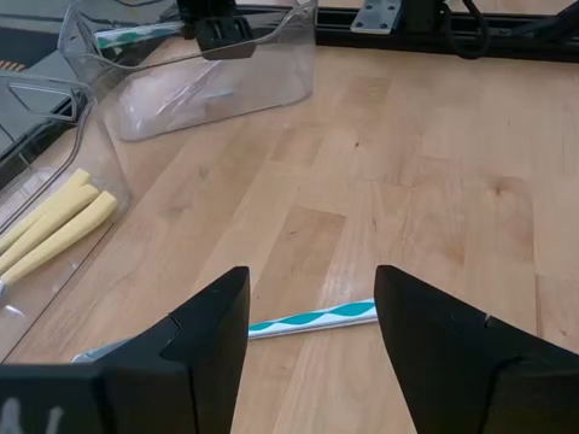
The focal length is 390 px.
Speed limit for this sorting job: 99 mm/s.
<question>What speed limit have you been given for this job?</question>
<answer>My speed limit for this job is 99 mm/s.</answer>
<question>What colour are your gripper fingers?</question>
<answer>Black</answer>
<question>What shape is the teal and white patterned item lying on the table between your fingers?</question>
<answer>It is a long, thin strip.</answer>
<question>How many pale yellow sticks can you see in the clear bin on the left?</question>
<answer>There are three pale yellow sticks.</answer>
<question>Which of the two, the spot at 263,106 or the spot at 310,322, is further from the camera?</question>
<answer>the spot at 263,106</answer>
